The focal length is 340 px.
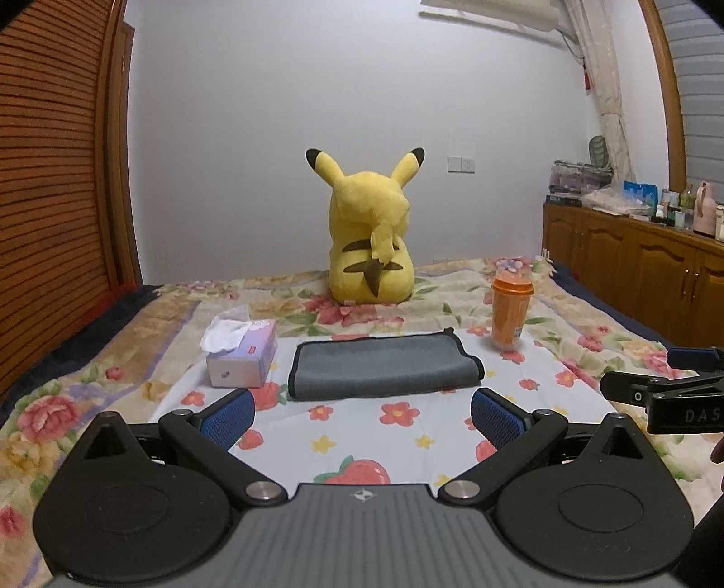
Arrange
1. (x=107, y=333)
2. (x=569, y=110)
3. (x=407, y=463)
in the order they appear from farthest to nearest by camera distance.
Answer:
(x=569, y=110), (x=107, y=333), (x=407, y=463)

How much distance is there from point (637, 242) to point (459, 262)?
0.890m

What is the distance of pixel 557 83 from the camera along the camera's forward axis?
1542 millimetres

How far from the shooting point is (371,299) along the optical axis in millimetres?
870

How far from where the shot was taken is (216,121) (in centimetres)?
151.1

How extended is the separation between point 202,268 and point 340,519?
6.632ft

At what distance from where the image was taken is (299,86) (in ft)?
4.920

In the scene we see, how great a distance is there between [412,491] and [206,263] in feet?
6.584

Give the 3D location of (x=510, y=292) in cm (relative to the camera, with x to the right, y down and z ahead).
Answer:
(25.5, -3.6, 55.6)

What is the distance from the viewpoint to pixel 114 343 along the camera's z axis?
59.5 cm

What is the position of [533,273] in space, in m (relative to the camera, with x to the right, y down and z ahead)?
(0.599, -0.142, 1.094)

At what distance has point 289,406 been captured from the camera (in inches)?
18.05

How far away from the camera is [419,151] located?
94.8 centimetres

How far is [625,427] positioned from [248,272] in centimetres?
194.9

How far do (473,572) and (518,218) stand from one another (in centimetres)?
216.8

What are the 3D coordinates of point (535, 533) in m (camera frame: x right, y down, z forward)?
(0.029, 0.038, 0.043)

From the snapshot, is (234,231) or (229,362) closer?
(229,362)

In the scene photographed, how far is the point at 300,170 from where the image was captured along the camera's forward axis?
66.17 inches

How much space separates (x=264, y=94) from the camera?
1492 mm

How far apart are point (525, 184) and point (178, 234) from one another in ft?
6.908

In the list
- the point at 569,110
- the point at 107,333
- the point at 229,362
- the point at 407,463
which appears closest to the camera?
the point at 407,463

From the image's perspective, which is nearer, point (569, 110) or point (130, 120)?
point (130, 120)

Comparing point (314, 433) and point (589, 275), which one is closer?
point (314, 433)
